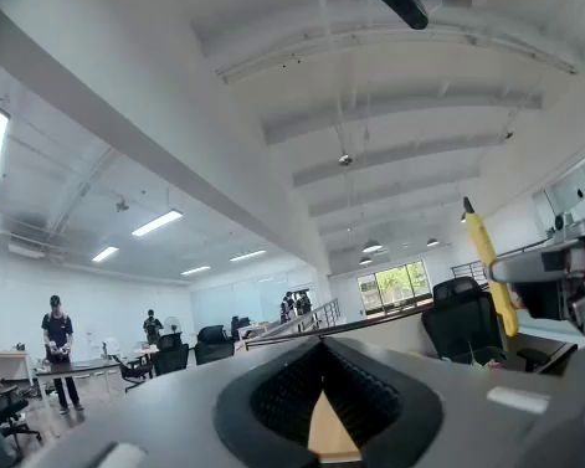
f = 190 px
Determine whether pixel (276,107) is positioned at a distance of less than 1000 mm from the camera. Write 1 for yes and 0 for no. 0
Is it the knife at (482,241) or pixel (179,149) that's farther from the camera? pixel (179,149)
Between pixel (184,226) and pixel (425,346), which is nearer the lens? pixel (425,346)
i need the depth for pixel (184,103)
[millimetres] 1163
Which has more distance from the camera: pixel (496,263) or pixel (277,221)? pixel (277,221)
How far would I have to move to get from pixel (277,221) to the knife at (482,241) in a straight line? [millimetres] 2561
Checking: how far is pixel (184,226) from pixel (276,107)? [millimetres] 4044
